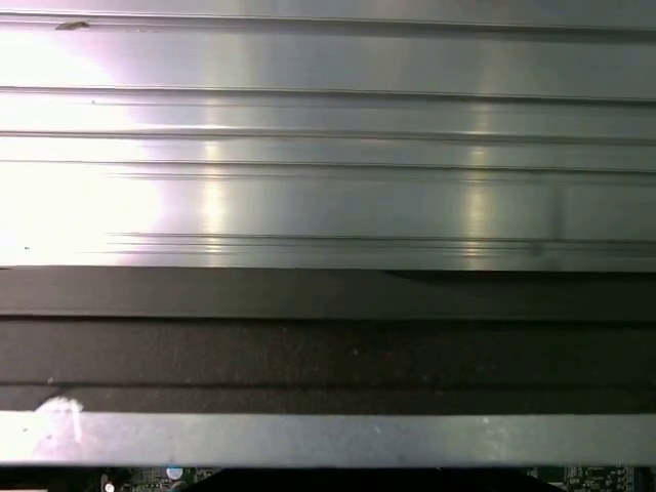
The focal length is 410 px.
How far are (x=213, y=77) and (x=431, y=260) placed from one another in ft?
0.54

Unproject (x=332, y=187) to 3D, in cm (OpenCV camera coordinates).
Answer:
(0.4, -3.8, 23.7)

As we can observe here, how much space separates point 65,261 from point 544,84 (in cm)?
29.6

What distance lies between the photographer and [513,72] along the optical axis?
22.8cm

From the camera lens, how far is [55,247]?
0.771ft

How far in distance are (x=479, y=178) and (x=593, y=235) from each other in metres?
0.08

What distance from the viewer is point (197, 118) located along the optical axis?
0.23 meters

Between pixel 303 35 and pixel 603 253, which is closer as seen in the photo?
pixel 303 35

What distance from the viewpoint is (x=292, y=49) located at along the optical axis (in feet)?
0.74

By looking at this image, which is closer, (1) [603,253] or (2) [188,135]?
(2) [188,135]

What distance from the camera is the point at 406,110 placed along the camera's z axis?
0.747 feet

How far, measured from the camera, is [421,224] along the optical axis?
0.791 ft

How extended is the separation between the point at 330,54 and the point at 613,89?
0.533 ft

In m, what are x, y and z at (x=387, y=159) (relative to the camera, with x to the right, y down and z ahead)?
(0.035, -0.053, 0.231)

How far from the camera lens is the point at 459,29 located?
227 mm

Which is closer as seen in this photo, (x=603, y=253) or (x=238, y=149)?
(x=238, y=149)

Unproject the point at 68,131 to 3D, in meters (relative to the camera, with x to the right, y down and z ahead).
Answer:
(-0.145, -0.068, 0.226)

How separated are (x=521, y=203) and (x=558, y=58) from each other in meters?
0.08

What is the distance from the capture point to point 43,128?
0.23 m

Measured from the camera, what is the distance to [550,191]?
24.2cm
